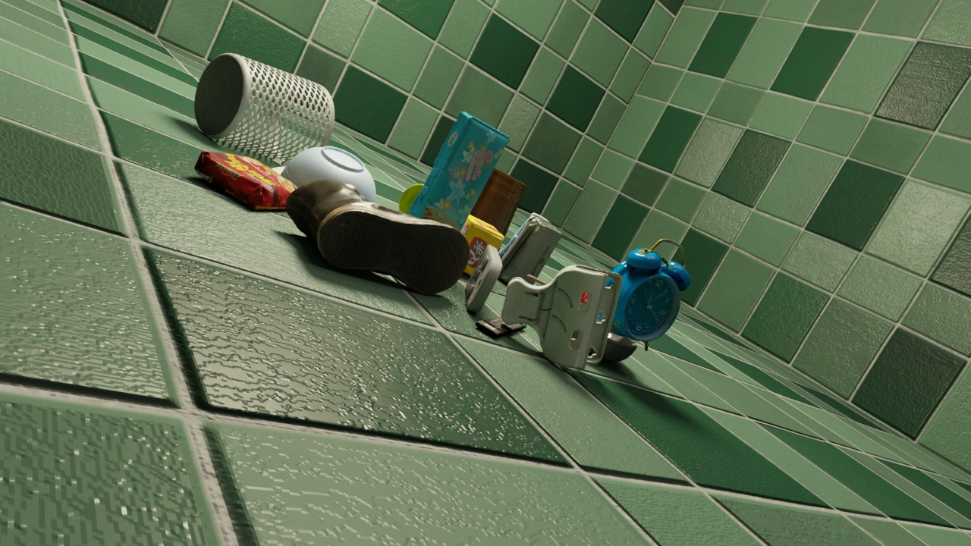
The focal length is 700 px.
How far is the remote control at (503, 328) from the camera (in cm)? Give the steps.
Edge pixels: (478, 329), (525, 325)
Real size across the view ≈ 6.1 cm
Size in the image = √((525 − 478)² + (329 − 325)²) = 47 px
Depth = focal length × real size ÷ size in the image = 700 × 6.1 ÷ 47 = 90.9 cm
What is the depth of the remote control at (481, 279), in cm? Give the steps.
Edge pixels: (497, 250), (466, 310)
Real size across the view ≈ 9.2 cm
Size in the image = √((497 − 466)² + (310 − 250)²) = 68 px
Depth = focal length × real size ÷ size in the image = 700 × 9.2 ÷ 68 = 94.7 cm
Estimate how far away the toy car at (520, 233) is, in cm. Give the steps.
Edge pixels: (499, 252), (546, 218)
Real size across the view ≈ 11.4 cm
Size in the image = √((546 − 499)² + (252 − 218)²) = 58 px
Depth = focal length × real size ÷ size in the image = 700 × 11.4 ÷ 58 = 137.6 cm
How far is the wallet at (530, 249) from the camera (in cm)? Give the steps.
Edge pixels: (549, 221), (502, 282)
Real size across the view ≈ 14.1 cm
Size in the image = √((549 − 502)² + (282 − 221)²) = 77 px
Depth = focal length × real size ÷ size in the image = 700 × 14.1 ÷ 77 = 128.2 cm
